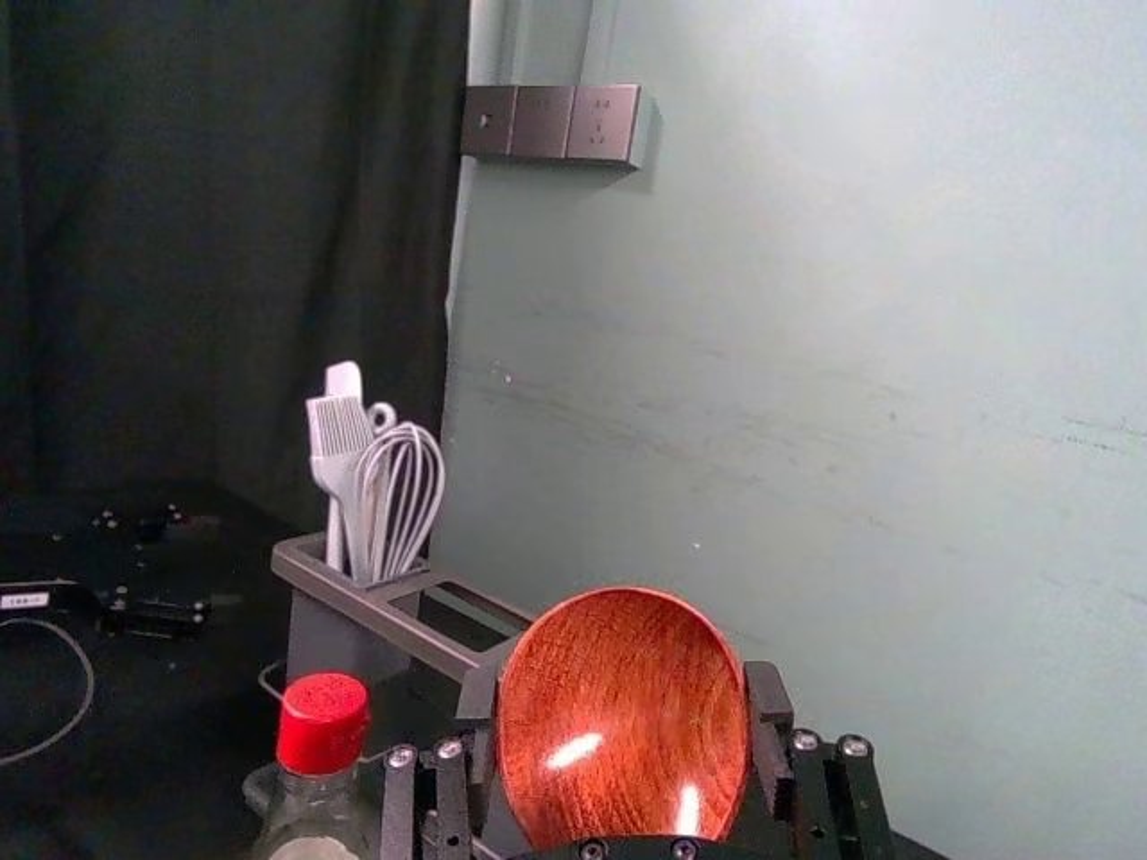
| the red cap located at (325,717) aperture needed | 29 millimeters |
